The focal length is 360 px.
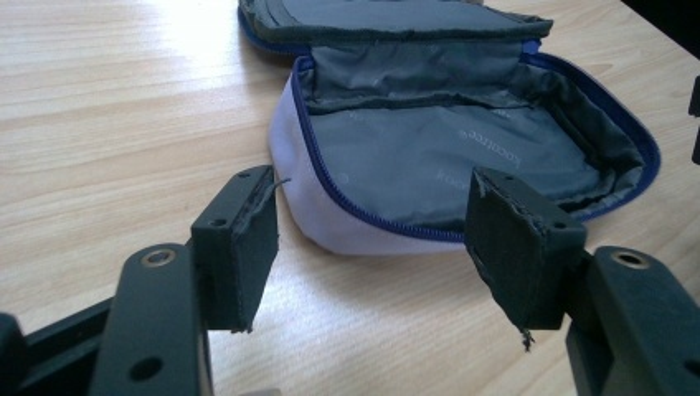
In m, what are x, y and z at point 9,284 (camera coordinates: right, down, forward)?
(-0.131, 0.033, 0.137)

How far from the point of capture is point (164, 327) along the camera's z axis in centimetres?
5.5

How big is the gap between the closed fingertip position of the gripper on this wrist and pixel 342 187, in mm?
75

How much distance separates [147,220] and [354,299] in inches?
3.97

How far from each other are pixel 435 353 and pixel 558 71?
21.4cm

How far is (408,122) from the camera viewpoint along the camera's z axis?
0.23 m

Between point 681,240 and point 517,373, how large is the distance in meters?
0.17

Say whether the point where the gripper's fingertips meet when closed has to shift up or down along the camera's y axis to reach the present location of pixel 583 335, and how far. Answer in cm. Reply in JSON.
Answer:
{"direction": "down", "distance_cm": 3.2}

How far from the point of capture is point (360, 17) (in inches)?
8.83

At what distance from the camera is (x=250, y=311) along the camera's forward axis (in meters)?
0.08

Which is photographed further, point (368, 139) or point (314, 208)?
point (368, 139)

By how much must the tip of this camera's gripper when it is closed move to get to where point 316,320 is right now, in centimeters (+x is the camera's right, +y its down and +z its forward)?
(-2.0, 5.8, 4.8)

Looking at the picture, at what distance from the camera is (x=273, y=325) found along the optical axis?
5.93 inches

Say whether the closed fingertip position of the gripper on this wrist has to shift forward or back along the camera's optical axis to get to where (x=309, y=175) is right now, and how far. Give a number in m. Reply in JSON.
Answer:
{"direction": "forward", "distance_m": 0.042}

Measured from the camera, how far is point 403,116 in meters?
0.23

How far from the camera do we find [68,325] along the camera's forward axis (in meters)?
0.06

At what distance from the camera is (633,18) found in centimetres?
42.8

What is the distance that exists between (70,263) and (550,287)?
17.2 centimetres

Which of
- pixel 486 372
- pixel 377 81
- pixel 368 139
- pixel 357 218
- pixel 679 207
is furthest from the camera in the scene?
pixel 679 207

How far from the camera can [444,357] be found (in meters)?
0.16

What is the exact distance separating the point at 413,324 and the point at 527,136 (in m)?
0.16

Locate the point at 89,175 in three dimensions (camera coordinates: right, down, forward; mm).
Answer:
(-123, -11, 167)

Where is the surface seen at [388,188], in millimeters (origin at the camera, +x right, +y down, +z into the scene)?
(20, -5, 189)

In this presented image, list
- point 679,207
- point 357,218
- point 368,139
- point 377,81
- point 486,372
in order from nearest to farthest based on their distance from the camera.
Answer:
1. point 357,218
2. point 486,372
3. point 368,139
4. point 377,81
5. point 679,207

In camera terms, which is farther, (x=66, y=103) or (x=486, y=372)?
(x=66, y=103)

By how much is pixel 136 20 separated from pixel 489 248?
10.10 inches

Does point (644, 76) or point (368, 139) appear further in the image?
point (644, 76)
